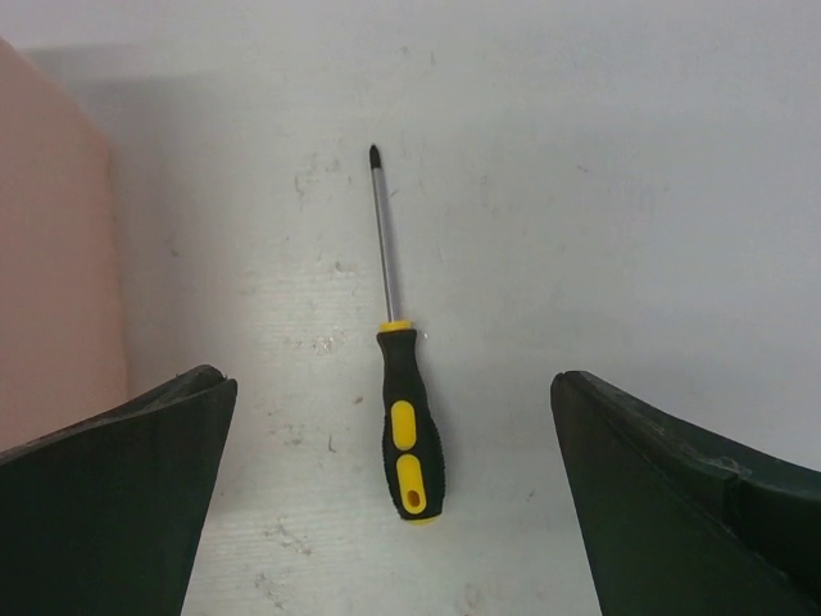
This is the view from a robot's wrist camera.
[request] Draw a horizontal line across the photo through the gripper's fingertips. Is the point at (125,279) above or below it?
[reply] Above.
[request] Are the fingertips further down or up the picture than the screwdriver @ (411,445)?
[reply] Up.
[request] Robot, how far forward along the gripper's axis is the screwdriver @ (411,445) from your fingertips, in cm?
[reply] About 4.2 centimeters.
